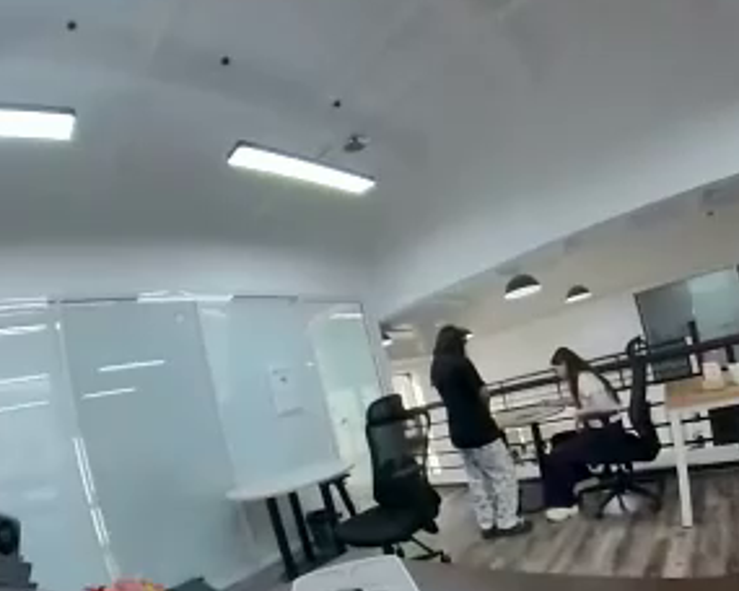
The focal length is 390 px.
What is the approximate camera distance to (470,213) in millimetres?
3866

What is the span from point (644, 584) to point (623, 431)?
7.490 feet

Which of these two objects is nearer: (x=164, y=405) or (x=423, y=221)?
(x=164, y=405)

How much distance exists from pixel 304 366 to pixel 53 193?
8.512 ft

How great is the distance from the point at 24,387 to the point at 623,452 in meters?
3.991

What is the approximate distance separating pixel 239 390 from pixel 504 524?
7.503 feet

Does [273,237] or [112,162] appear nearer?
[112,162]

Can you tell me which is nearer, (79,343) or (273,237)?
(79,343)

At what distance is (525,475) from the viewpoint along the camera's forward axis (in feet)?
10.908

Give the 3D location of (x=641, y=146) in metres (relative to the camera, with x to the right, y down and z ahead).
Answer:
(2.120, -1.284, 2.829)

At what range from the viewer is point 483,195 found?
3772mm

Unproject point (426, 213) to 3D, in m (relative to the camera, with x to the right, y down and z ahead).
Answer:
(0.596, -0.870, 4.228)

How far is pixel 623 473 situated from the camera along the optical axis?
7.553 ft

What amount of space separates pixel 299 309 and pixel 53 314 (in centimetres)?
215.3

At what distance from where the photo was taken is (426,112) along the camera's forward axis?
11.705 ft

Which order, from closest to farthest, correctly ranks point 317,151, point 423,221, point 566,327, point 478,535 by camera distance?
point 478,535 < point 317,151 < point 423,221 < point 566,327

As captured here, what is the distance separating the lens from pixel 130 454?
2288 mm

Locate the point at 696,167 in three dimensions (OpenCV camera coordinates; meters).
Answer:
(2.421, -1.104, 2.546)

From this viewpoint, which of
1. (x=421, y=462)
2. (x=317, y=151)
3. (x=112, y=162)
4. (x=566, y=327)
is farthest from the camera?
(x=566, y=327)

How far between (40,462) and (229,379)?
1.535 m

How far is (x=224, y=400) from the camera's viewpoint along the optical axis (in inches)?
115.92

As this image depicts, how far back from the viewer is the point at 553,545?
189.1cm

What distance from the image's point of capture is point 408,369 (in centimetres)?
551.0
